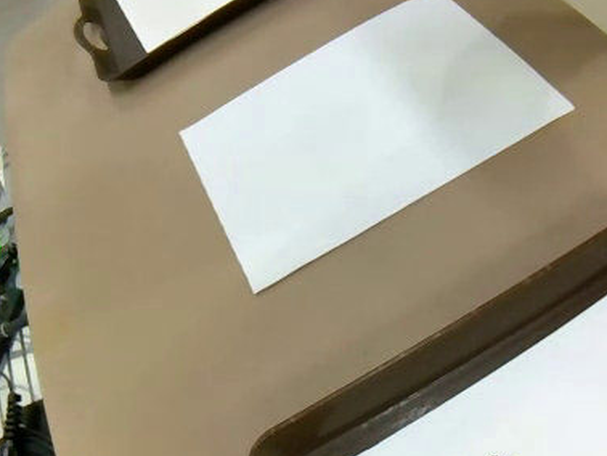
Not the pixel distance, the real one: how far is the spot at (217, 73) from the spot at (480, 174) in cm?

30.3

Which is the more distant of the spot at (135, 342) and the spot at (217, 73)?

spot at (217, 73)

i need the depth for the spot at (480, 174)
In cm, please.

42.5

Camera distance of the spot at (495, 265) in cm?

38.5

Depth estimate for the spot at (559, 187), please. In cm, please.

39.8

